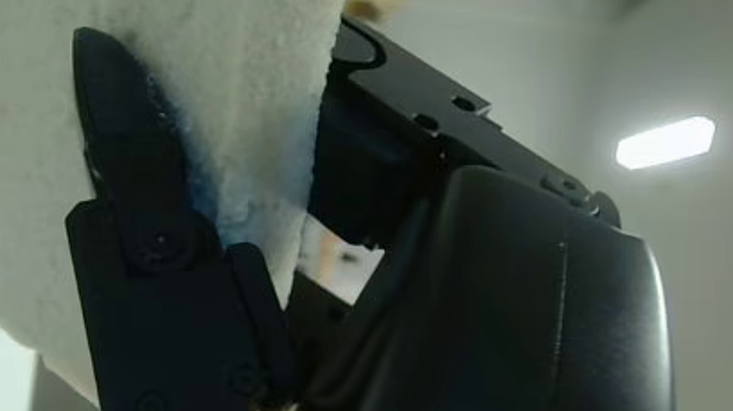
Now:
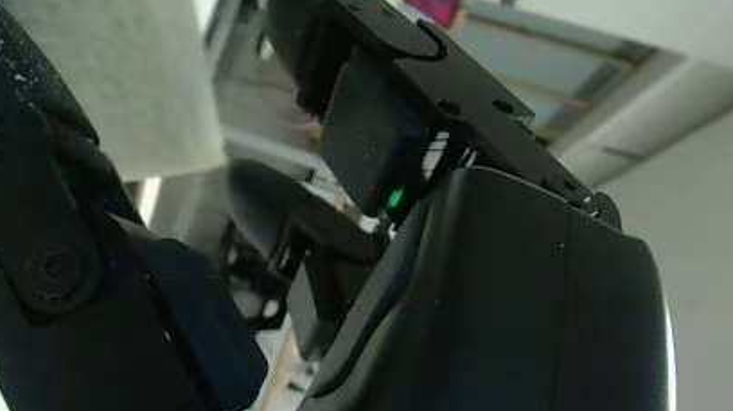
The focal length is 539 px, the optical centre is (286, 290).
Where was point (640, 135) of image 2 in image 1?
out of view
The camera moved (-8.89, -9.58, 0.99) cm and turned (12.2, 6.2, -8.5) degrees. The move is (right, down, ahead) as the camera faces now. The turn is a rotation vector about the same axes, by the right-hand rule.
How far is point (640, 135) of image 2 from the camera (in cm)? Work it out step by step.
Match in image 1: out of view, so can't triangulate
Depth by eye ≈ 443.2 cm
